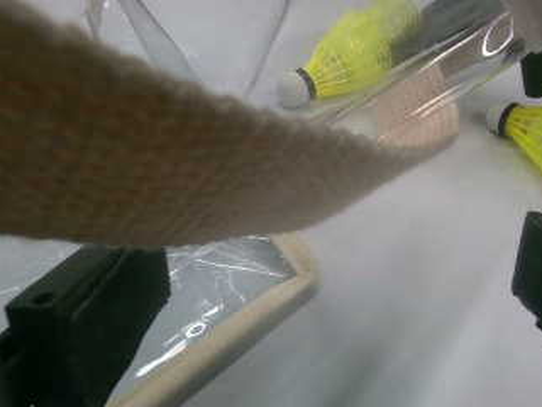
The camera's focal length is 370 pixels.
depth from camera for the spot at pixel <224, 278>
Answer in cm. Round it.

16

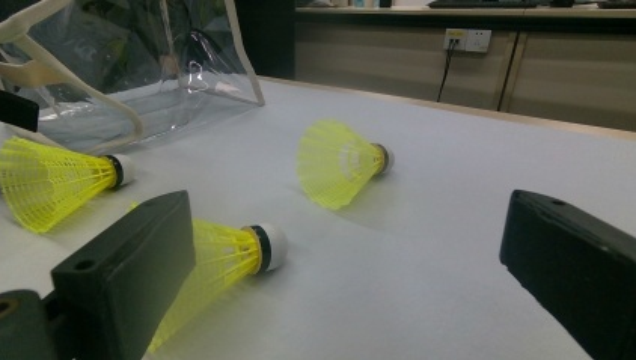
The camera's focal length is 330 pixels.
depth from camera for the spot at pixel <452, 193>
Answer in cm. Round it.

26

